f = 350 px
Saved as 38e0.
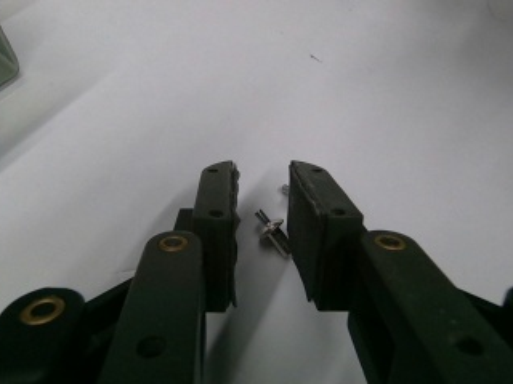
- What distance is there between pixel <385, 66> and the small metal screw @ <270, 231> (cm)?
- approx. 10 cm
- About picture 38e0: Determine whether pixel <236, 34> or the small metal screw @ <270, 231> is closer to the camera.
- the small metal screw @ <270, 231>
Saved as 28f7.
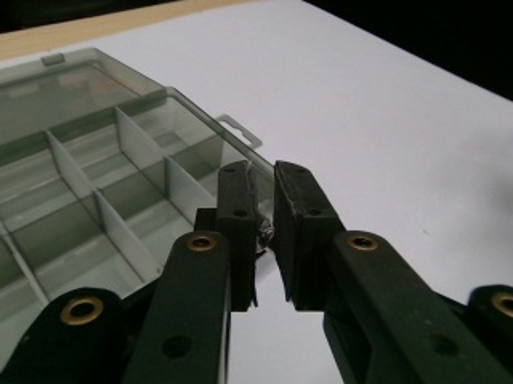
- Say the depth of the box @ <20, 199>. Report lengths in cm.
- approx. 22 cm
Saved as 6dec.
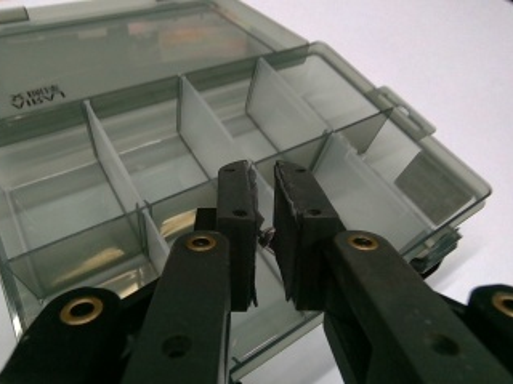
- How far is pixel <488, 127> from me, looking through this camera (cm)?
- approx. 27 cm
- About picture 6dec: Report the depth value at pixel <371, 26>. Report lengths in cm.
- approx. 33 cm
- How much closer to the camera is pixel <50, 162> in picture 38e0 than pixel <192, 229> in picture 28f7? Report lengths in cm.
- 12 cm
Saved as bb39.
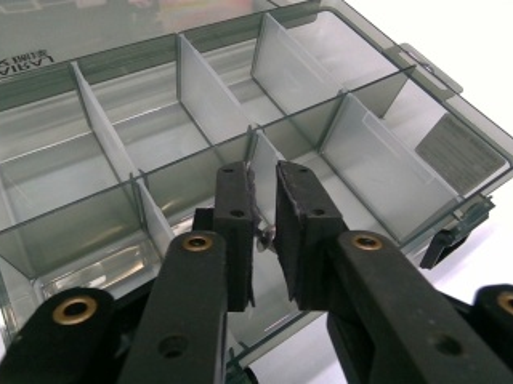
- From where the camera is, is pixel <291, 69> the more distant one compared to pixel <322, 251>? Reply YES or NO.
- YES
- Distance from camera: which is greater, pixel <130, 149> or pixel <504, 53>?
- pixel <504, 53>
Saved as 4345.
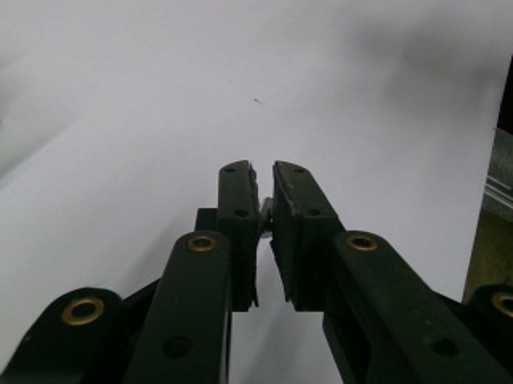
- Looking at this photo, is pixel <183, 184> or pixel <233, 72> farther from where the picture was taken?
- pixel <233, 72>
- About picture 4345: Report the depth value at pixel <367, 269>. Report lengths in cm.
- approx. 7 cm
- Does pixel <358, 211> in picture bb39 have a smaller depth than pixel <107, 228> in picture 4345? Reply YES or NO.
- NO
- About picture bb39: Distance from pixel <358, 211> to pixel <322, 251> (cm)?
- approx. 10 cm
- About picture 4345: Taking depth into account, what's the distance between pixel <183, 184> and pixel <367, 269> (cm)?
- approx. 9 cm
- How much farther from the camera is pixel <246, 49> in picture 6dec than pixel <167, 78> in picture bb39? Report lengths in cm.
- 6 cm
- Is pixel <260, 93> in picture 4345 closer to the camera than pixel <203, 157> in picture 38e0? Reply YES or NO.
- NO
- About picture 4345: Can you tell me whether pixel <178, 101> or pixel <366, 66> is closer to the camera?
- pixel <178, 101>
